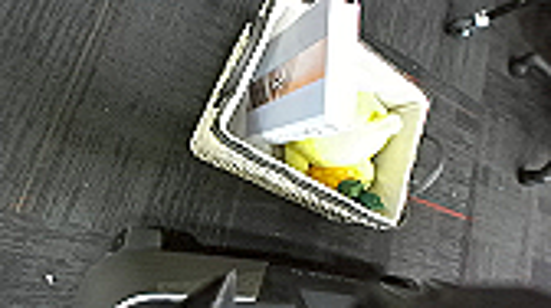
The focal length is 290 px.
Input: Straight-line distance, point (145, 208) to point (480, 135) (cm)? Leave out the unit.
Output: 101.4
Input: Depth comparison between point (480, 135) and point (313, 40): which is farther?
Output: point (480, 135)
Input: Does the camera see point (145, 208) from a shorter distance than point (241, 178)? (yes/no)
Output: Yes.
Input: Tell me the distance from the viewpoint to point (483, 103). Answer in cm. Leave out the unit.
Output: 97.2
